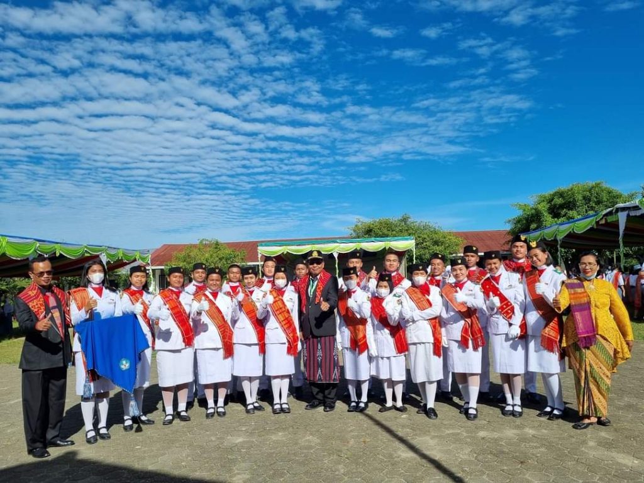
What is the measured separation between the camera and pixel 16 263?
1414cm

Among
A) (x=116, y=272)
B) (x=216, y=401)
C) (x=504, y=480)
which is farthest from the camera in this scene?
(x=116, y=272)

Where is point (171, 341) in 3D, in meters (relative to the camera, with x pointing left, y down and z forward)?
(1.69, 1.12, 5.14)

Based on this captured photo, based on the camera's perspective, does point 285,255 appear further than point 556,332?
Yes

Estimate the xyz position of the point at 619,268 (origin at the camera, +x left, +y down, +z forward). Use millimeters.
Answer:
(-12600, 1131, 19344)

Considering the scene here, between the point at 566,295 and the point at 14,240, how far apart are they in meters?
11.7

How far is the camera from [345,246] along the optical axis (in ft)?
75.7

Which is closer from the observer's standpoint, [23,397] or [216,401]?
[23,397]

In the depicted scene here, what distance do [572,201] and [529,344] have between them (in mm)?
23578

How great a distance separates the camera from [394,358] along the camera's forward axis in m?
5.20

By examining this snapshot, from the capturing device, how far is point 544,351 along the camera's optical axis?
4785 mm

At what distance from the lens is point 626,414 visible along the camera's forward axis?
4.82 m

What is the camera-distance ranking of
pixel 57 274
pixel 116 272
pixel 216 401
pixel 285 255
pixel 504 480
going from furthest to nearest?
pixel 285 255 → pixel 116 272 → pixel 57 274 → pixel 216 401 → pixel 504 480

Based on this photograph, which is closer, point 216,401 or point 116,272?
point 216,401

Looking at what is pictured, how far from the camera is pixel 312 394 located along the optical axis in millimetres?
5723

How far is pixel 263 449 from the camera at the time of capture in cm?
426

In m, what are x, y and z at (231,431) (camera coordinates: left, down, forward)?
(0.96, 2.01, 4.82)

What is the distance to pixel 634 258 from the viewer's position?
23719 mm

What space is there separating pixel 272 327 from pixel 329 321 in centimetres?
71

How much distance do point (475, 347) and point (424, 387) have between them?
72cm

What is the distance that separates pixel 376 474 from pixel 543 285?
2565mm

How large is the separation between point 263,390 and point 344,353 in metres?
1.54

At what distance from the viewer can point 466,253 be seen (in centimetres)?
562
